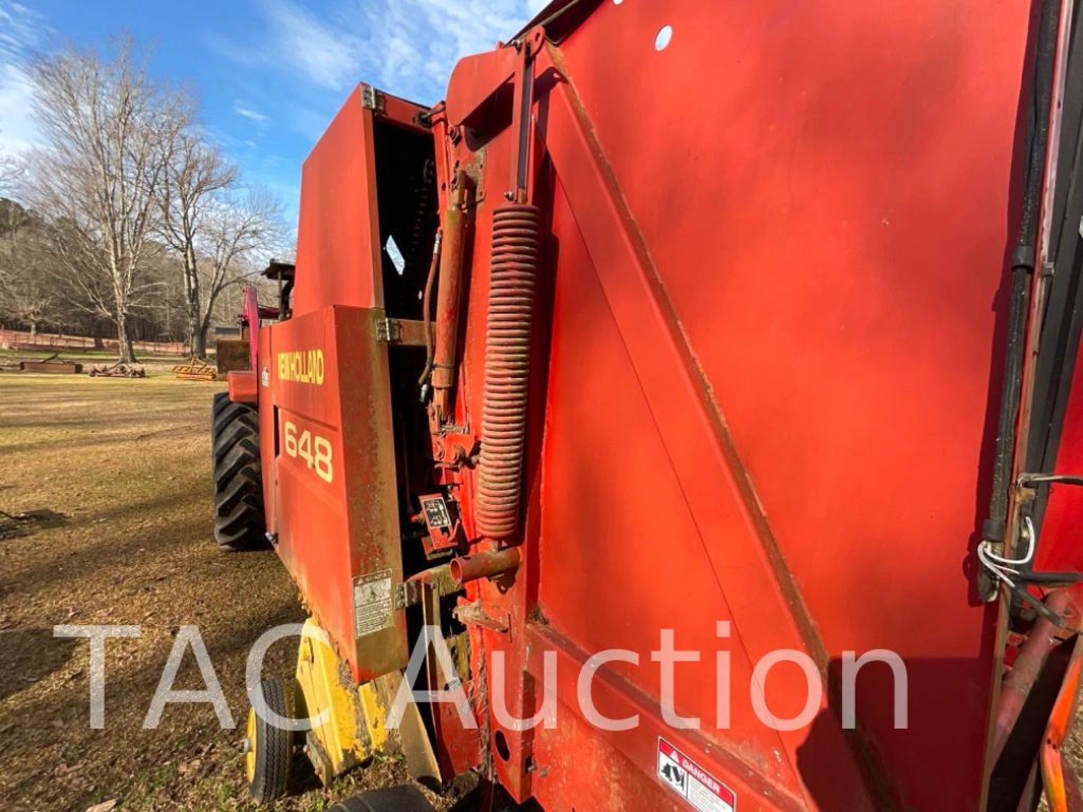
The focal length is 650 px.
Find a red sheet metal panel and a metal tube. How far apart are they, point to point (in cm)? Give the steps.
Red sheet metal panel: at (338, 480), depth ≈ 190.6 cm
Metal tube: at (449, 296), depth ≈ 181.8 cm
Gap in the image plane ≈ 62.1 cm
Depth gap = 190.6 - 181.8 = 8.8 cm
Distance = √(gap in the image plane² + depth gap²) = √(62.1² + 8.8²) = 62.7 cm
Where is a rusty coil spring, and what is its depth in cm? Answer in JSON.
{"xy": [507, 366], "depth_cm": 156.6}
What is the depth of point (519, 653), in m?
1.713
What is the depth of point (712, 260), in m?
1.244
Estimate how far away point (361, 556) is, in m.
1.851
